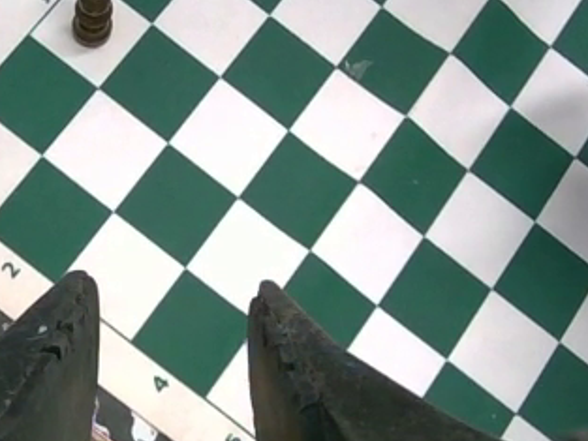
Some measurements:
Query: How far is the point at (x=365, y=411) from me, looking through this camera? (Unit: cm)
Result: I'd say 8.7 centimetres.
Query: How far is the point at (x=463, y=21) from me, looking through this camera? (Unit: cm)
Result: I'd say 37.6 centimetres.
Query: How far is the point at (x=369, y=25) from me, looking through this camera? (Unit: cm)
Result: I'd say 36.6 centimetres.
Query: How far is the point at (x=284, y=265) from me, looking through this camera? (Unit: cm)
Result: I'd say 33.8 centimetres.
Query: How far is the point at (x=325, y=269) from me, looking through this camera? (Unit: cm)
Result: I'd say 34.3 centimetres.
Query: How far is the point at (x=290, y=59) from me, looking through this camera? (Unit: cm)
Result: I'd say 35.3 centimetres.
